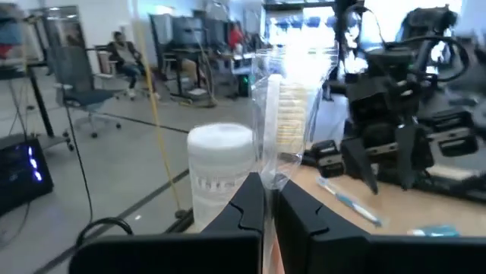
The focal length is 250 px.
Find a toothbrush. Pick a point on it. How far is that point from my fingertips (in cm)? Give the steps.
Where the fingertips would meet: pixel (267, 182), depth ≈ 11.0 cm
Toothbrush: pixel (346, 201), depth ≈ 56.2 cm
Ahead = object depth - fingertip depth = 56.2 - 11.0 = 45.2 cm
Right of the fingertips ≈ 22.3 cm
Down from the fingertips ≈ 12.3 cm
Straight-line distance = sqrt(ahead^2 + right^2 + down^2) = sqrt(45.2^2 + 22.3^2 + 12.3^2) = 51.9 cm
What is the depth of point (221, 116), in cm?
384.3
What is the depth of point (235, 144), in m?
0.343
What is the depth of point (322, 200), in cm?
56.9
